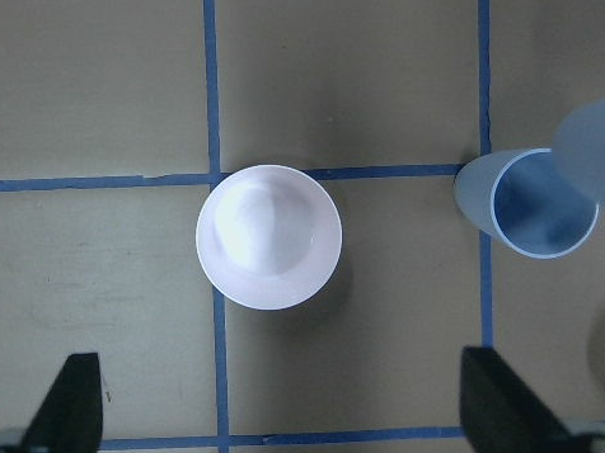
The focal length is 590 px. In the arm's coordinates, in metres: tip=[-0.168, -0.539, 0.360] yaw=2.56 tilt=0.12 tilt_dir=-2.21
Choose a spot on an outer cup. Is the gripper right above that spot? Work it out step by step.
Outer cup: at (511, 193)
Going straight down, the gripper lands at: (246, 220)
Gap right in the picture ≈ 0.234 m
Gap up in the picture ≈ 0.021 m
Picture right, in the arm's axes = (cos(yaw), sin(yaw)) = (cos(2.56), sin(2.56)) = (-0.836, 0.549)
Picture up, in the arm's axes = (-sin(yaw), cos(yaw)) = (-0.549, -0.836)
Move = gap right × picture right + gap up × picture up = 0.234 × (-0.836, 0.549) + 0.021 × (-0.549, -0.836) = (-0.207, 0.111) m
New position = tip + move = (-0.168, -0.539) + (-0.207, 0.111) = (-0.375, -0.428) m
Length of the move = √((-0.207)² + 0.111²) = 0.235 m
Lined up (within 0.02 m)? 0.235 ≥ 0.02, so no
